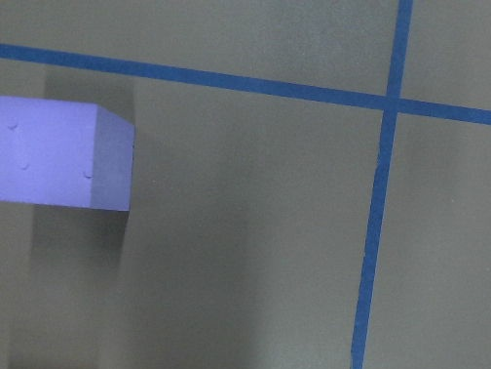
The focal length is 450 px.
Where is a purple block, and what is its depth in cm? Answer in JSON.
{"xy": [65, 151], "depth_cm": 25.7}
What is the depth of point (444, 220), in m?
0.327
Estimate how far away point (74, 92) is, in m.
0.316
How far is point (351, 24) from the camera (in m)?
0.321
